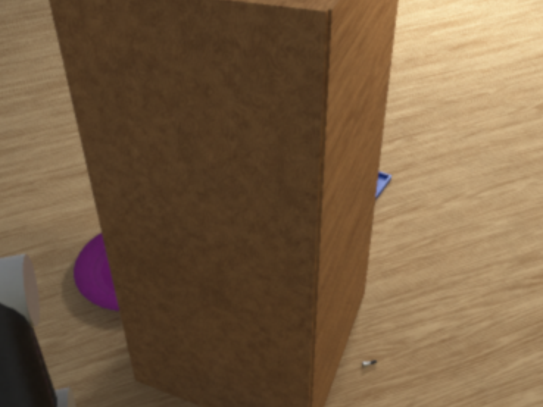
Can you tell how far the point at (196, 393) is from the camera? Around 40.8 inches
The point at (247, 375) is how far from the camera? Around 37.3 inches
Depth comparison between the point at (143, 356) and the point at (109, 221): which is farther? The point at (143, 356)
What's the straight distance from the point at (178, 300) over to the point at (247, 375)? Around 6.1 inches
